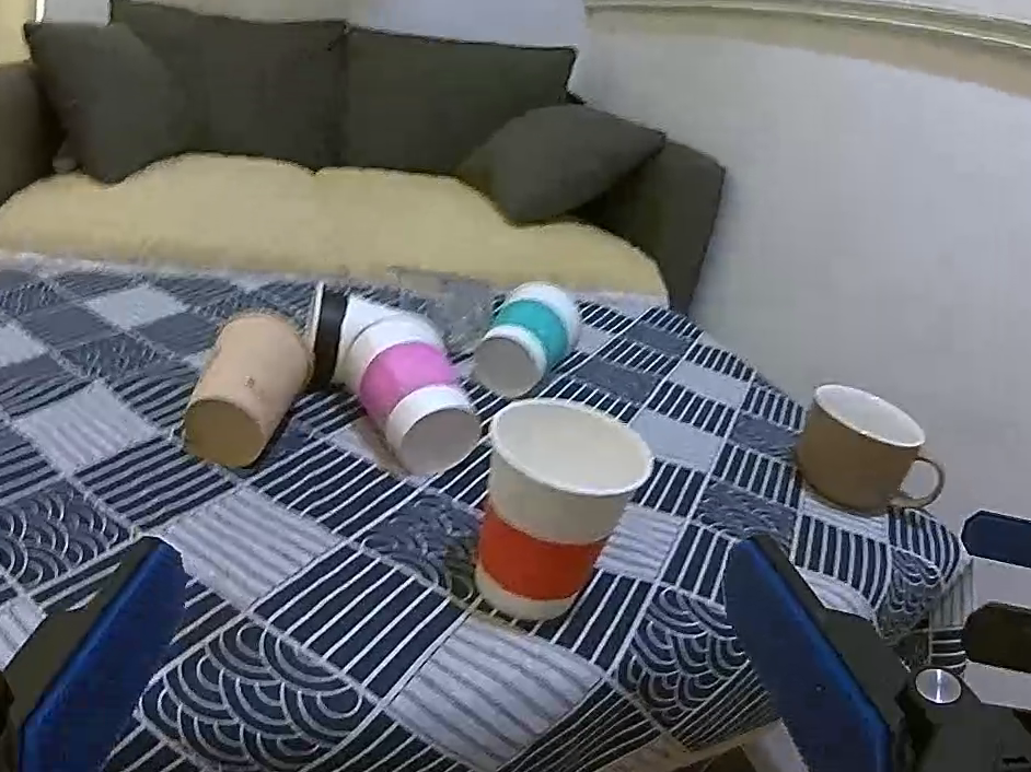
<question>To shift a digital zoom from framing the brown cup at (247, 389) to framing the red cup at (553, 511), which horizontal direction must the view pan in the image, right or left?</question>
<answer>right</answer>
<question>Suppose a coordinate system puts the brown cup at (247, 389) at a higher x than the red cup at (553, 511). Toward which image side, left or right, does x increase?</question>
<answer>left</answer>
